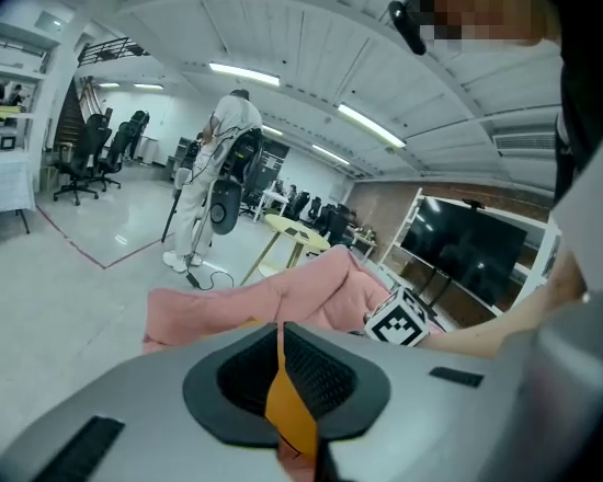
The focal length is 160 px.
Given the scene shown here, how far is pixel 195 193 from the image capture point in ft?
3.451

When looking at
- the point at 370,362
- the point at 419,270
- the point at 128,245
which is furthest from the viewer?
the point at 419,270

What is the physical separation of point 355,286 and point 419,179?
395.8 cm

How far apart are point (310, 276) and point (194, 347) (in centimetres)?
52.0

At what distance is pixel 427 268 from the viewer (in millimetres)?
2150

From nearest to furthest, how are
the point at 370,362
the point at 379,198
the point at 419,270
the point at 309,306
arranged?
the point at 370,362 < the point at 309,306 < the point at 419,270 < the point at 379,198

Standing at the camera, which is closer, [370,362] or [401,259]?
[370,362]

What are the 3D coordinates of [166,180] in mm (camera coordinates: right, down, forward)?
(-3550, -1669, 3409)

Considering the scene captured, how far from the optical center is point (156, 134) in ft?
9.943

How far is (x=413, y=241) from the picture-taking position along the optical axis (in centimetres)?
188.7

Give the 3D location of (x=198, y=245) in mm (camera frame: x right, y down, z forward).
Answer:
(-930, 42, 1333)

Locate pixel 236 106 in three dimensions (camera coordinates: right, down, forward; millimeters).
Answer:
(-413, -916, 884)

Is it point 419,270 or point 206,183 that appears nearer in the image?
point 206,183

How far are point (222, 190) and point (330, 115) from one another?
294.1cm

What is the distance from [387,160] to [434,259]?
3.435 meters

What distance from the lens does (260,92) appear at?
2.937m

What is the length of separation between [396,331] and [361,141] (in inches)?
179.29

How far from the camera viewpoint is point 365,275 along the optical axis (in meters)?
0.556

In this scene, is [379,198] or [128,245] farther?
[379,198]

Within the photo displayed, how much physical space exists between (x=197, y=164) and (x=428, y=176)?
4.077 m

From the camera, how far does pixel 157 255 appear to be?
1.172 m

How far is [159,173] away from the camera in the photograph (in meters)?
3.124

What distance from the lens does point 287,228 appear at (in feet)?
4.051
